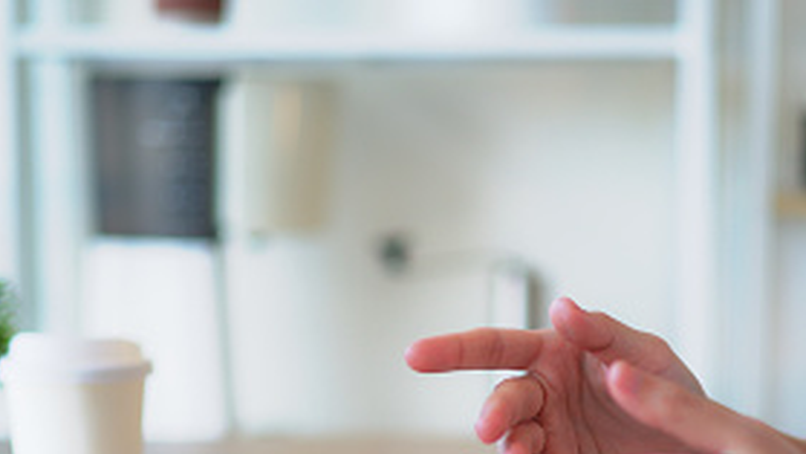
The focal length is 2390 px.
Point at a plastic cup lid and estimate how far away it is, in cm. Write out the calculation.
Location: (70, 360)
Edge pixels: (1, 360), (148, 362)
Size in the image = √((148 - 1)² + (362 - 360)²) = 147 px
Actual size ≈ 7.6 cm
Distance from the camera = focal length × actual size / size in the image = 2390 × 7.6 / 147 = 123.6 cm
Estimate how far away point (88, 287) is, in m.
2.509
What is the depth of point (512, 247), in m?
2.574
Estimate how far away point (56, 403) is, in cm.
124.1
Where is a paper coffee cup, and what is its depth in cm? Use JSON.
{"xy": [76, 435], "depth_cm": 124.5}
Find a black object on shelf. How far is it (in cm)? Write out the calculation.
Location: (154, 157)
Edge pixels: (145, 76), (160, 235)
Size in the image = √((160 - 145)² + (235 - 76)²) = 160 px
Actual size ≈ 16.6 cm
Distance from the camera = focal length × actual size / size in the image = 2390 × 16.6 / 160 = 248.0 cm
